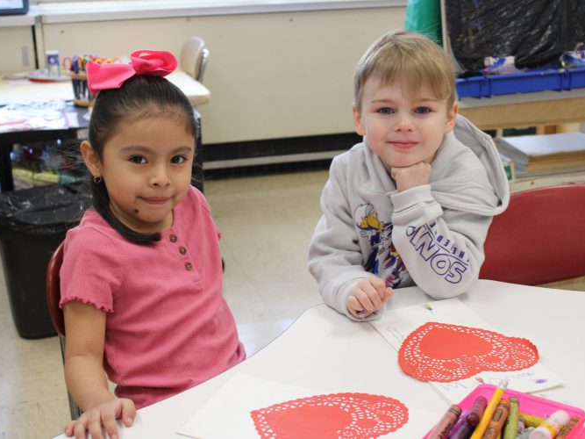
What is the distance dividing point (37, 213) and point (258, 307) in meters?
0.86

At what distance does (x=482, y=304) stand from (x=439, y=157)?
0.30 meters

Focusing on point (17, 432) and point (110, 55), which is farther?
point (110, 55)

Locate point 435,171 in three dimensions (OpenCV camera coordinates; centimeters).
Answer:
(26, -9, 136)

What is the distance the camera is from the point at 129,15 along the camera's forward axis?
385 cm

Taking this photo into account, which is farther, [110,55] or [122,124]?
[110,55]

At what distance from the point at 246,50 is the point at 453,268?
3077mm

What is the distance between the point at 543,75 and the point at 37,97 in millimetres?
1957

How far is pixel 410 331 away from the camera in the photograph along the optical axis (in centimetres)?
111

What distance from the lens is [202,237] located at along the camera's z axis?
1.31 meters

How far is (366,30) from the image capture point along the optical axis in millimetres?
4225

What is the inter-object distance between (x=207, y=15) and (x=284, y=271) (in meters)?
1.65

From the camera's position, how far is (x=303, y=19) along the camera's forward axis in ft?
13.5

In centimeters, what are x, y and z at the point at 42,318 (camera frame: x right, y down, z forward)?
(-86, 34, 252)

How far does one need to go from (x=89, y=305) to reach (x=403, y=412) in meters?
0.49

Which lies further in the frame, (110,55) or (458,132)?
(110,55)

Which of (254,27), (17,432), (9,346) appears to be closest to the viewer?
(17,432)

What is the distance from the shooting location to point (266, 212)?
12.4 ft

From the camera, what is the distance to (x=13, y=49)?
372 cm

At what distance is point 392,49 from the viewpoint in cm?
127

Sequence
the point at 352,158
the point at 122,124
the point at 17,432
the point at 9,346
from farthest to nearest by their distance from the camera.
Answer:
the point at 9,346 > the point at 17,432 > the point at 352,158 > the point at 122,124

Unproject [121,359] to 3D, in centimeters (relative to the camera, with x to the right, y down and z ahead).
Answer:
(-28, 23, 118)

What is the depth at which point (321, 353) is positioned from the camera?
3.42 ft
